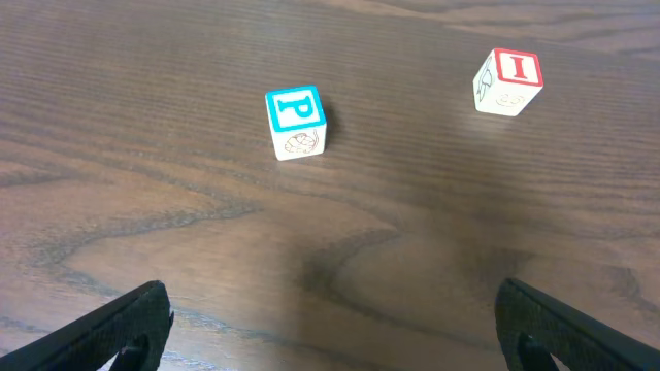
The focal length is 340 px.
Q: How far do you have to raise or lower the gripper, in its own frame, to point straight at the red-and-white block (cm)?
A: 4.2 up
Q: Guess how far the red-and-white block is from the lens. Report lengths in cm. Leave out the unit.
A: 20.7
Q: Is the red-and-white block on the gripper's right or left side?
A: right
